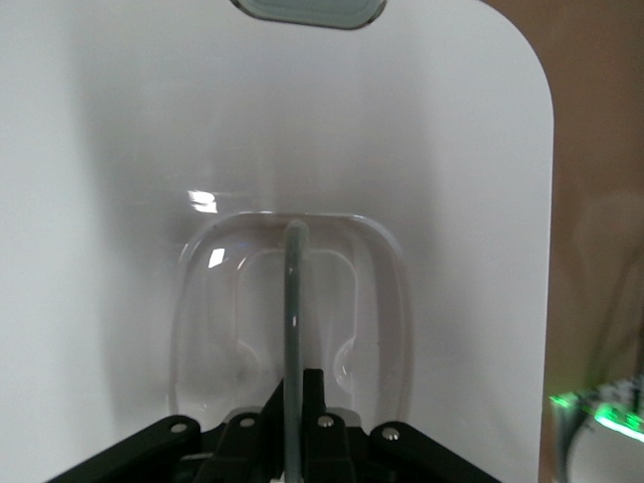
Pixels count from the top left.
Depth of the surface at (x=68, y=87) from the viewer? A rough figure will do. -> 19 centimeters.
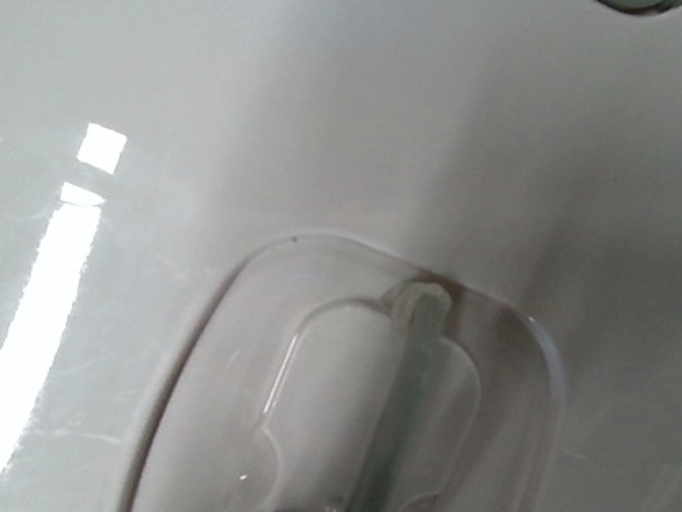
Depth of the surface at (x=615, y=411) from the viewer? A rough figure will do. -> 16 centimeters.
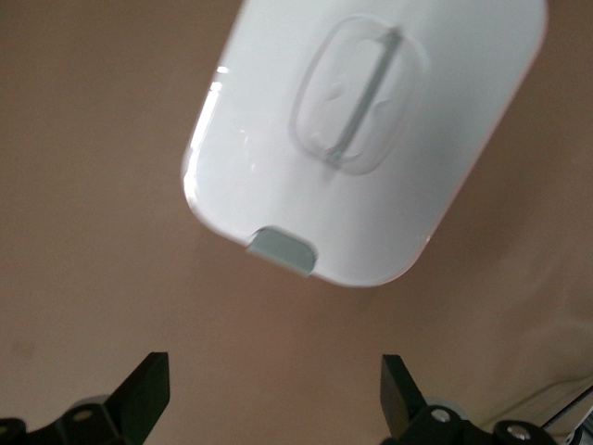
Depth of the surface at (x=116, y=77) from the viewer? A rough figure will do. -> 41 centimeters.
